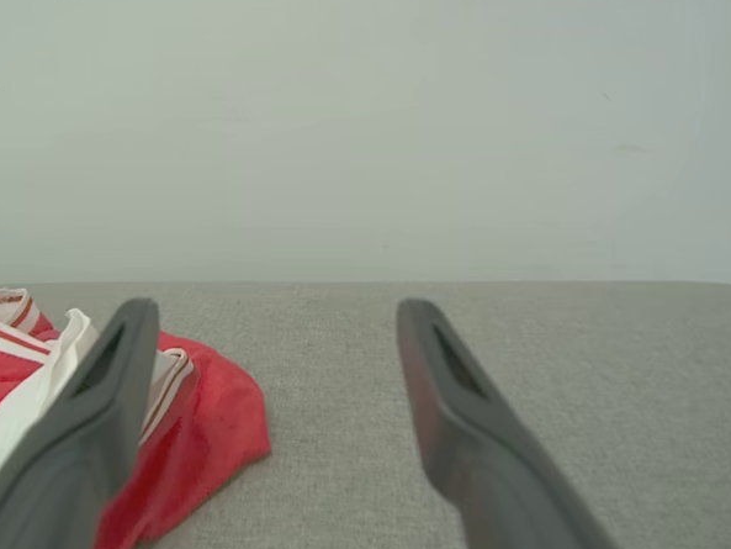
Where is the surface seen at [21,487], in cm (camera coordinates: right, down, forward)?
(-4.1, 2.6, 6.6)

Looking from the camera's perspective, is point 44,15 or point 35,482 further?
point 44,15

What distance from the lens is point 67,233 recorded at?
0.67 metres

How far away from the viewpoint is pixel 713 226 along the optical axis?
67.2 centimetres

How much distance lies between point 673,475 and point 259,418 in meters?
0.20

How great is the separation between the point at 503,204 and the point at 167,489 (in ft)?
1.62

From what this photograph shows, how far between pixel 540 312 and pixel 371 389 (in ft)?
0.53

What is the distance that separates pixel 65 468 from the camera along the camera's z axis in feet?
0.23

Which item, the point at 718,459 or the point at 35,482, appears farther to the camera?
the point at 718,459

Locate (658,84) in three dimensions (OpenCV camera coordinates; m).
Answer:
(0.273, -0.179, 0.615)

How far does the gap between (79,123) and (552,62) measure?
485 millimetres

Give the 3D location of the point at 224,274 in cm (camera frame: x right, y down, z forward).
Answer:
(-16.4, 0.0, 69.0)

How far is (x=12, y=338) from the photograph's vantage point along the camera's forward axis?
0.960ft

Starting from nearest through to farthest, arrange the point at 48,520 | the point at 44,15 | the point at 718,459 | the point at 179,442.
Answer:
the point at 48,520, the point at 179,442, the point at 718,459, the point at 44,15

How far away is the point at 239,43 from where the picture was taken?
0.59m

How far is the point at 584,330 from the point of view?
1.414ft

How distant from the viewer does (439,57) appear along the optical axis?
600mm

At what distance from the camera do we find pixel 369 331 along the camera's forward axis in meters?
0.42

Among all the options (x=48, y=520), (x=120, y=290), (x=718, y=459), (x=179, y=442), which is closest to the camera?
(x=48, y=520)

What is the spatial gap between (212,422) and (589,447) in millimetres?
189

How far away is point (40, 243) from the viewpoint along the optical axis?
2.208ft

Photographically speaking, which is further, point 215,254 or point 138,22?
point 215,254

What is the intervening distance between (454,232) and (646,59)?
0.776 feet
